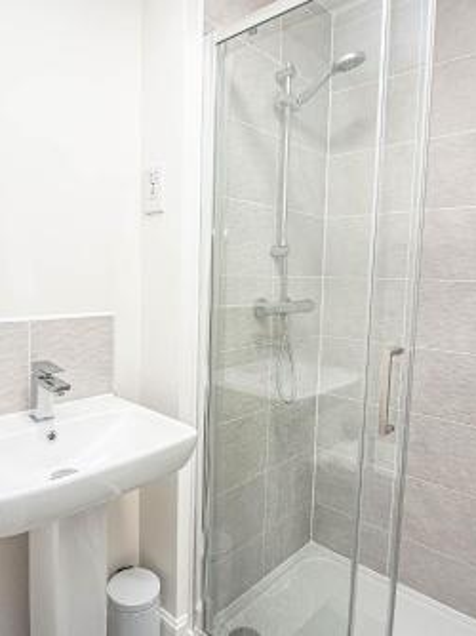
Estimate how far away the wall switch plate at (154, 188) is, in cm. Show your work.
Endpoints: (153, 166), (153, 215)
Physical span ≈ 15.5 cm
Apparent span = 215 − 166 = 49 px
Focal length ≈ 440 px
Distance = focal length × physical span / apparent span = 440 × 15.5 / 49 = 139.2 cm
